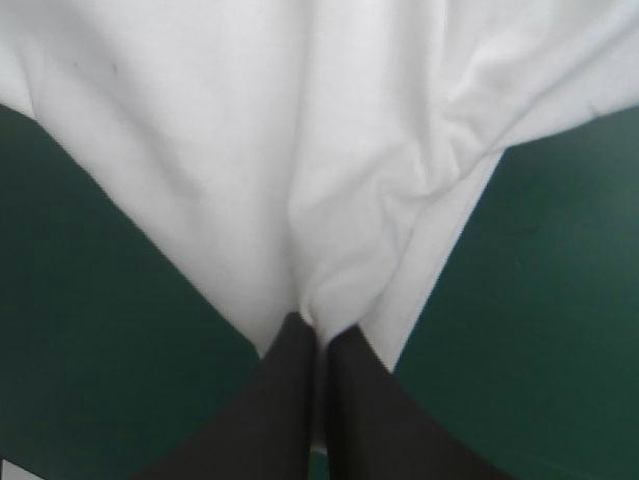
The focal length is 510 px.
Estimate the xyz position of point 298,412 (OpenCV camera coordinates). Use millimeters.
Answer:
(-3, 27, 82)

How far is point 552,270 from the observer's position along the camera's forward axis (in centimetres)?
15.2

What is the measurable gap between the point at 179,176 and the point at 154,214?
0.01 metres

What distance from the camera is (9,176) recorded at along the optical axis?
18.4cm

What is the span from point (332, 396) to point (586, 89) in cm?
9.9

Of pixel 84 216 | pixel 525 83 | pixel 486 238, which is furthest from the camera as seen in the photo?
pixel 84 216

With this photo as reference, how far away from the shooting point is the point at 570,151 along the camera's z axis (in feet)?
0.45

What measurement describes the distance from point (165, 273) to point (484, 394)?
117 mm

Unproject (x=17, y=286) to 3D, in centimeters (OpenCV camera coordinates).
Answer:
(-11.9, 1.8, 20.3)

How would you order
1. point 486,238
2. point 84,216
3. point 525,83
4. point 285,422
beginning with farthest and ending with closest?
1. point 84,216
2. point 486,238
3. point 525,83
4. point 285,422

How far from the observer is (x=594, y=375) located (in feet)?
0.53

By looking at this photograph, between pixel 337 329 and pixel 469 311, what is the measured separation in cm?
6.9

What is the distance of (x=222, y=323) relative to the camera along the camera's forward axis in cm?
18.9

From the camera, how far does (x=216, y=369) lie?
19.8 centimetres

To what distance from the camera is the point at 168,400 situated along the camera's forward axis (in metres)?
0.21

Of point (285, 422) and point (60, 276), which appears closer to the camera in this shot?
point (285, 422)

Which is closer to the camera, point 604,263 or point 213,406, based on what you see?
point 604,263

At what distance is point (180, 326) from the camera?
0.19 m

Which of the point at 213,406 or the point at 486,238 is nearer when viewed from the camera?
the point at 486,238

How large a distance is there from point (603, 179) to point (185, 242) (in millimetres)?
119

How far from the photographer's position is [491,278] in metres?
0.16

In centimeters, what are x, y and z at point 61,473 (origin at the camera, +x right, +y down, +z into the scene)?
(-11.9, 10.8, 24.3)

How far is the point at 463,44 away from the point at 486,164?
0.108ft
